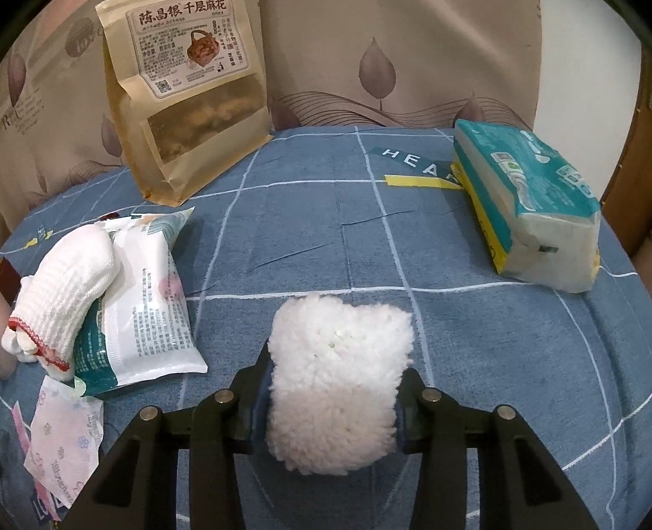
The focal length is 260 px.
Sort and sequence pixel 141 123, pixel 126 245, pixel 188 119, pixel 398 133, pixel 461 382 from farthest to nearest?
pixel 398 133, pixel 188 119, pixel 141 123, pixel 126 245, pixel 461 382

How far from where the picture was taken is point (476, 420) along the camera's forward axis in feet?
0.21

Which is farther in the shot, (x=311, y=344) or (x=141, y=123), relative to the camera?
(x=141, y=123)

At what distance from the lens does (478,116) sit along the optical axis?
12.05 inches

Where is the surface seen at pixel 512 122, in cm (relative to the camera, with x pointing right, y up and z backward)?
(30.0, 23.6, -29.7)

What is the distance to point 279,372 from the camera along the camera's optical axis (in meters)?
0.08

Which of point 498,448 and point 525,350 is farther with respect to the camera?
point 525,350

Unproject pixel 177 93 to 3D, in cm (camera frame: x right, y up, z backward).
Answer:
(-13.5, 15.9, -17.3)

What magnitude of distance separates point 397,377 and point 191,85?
0.925 feet

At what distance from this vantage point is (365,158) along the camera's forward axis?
0.26m

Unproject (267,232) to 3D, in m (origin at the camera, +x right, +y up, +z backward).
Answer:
(-0.043, 0.024, -0.186)

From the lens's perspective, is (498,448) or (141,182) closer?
(498,448)

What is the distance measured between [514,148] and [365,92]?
0.23m

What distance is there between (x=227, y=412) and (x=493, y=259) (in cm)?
17.7

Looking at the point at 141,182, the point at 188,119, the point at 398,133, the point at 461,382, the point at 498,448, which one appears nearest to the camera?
the point at 498,448

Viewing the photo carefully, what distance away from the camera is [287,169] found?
25.0 cm

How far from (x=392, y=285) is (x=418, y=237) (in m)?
0.05

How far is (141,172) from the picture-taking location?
8.19 inches

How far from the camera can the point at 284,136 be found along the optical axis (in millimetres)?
318

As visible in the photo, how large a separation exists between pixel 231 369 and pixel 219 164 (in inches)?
8.74

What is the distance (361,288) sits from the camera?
0.15 meters

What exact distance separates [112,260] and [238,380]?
9.5 centimetres

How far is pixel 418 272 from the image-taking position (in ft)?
0.51
